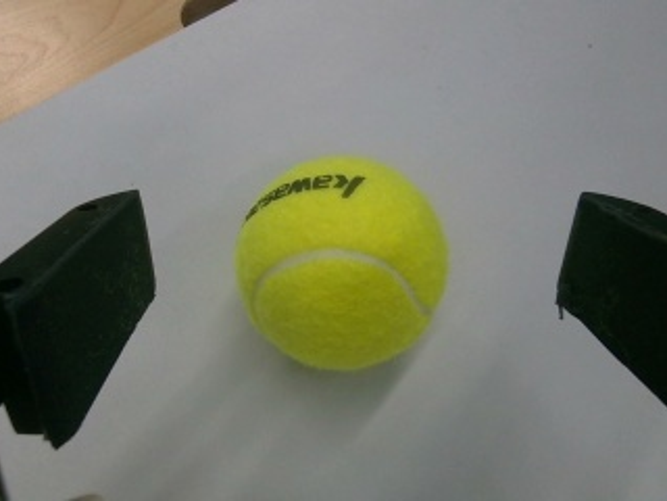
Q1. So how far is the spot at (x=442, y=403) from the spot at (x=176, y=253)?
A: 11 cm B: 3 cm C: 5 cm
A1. A

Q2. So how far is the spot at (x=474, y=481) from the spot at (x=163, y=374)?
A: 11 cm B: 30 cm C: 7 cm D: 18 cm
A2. A

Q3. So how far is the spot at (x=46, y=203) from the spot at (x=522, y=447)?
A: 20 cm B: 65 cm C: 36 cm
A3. A

